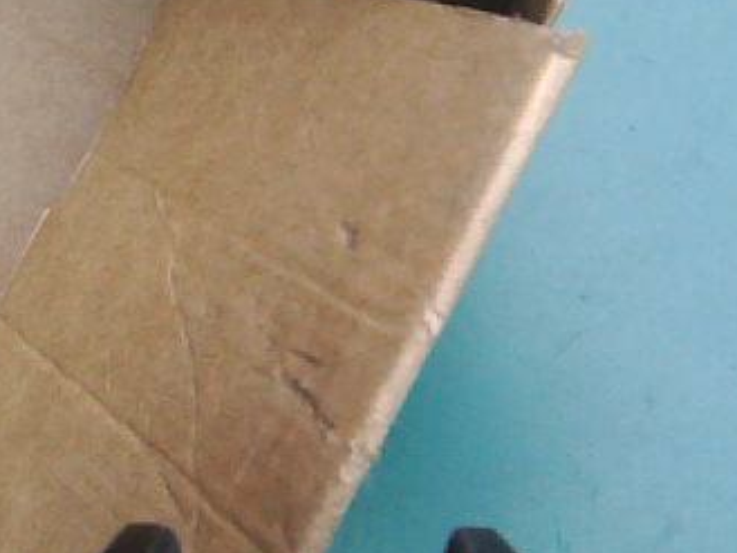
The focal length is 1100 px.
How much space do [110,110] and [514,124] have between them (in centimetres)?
12.9

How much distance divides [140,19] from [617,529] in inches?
6.19

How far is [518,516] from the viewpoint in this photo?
252 mm

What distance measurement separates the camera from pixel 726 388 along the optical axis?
25.2cm

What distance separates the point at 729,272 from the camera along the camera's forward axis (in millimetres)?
253

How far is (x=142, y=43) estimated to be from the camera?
0.812ft

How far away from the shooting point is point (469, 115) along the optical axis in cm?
14.4

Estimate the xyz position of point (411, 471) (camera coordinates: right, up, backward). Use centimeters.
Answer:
(1.0, -4.5, -25.3)

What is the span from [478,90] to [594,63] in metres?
0.12

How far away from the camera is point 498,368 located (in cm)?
25.3

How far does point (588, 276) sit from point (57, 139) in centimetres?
12.4

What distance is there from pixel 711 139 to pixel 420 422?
0.09 m

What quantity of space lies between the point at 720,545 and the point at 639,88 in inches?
4.07

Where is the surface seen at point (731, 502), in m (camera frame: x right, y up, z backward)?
(0.080, -0.050, -0.252)

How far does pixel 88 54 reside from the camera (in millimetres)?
249

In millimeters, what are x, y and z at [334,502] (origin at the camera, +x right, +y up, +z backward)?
(-4, -28, -135)

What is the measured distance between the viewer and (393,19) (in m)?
0.16

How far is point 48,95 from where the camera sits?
24.9 cm
